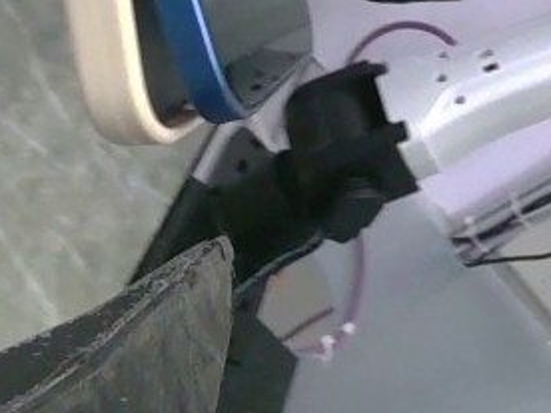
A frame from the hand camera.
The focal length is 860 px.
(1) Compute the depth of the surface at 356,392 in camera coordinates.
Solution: 62.3 cm
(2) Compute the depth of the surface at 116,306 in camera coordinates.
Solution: 11.6 cm
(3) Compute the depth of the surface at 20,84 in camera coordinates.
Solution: 52.6 cm
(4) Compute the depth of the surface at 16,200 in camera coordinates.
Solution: 48.2 cm
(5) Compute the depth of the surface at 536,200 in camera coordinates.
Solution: 83.6 cm
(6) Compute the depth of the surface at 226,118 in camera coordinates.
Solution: 16.9 cm
